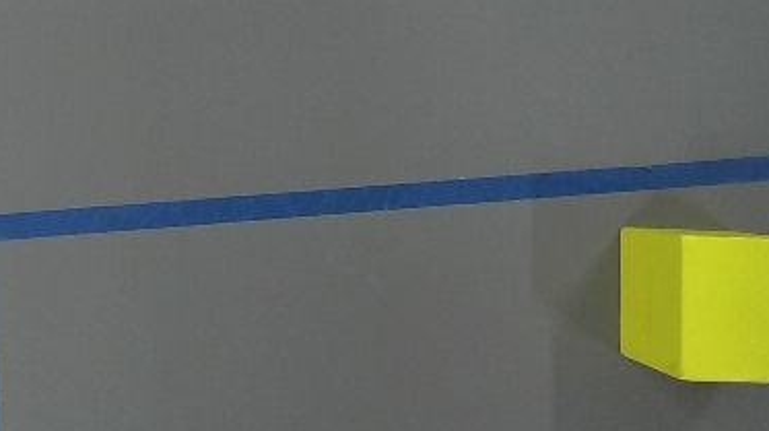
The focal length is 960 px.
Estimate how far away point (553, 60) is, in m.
0.390
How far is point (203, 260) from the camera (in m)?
0.372
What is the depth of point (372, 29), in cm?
38.4
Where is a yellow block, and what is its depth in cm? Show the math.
Position in the image: (716, 302)
Endpoints: (715, 381), (719, 232)
Size in the image = sqrt((719 - 715)^2 + (381 - 232)^2) = 149 px
Real size: about 5.2 cm
Depth = focal length * real size / size in the image = 960 * 5.2 / 149 = 33.5 cm
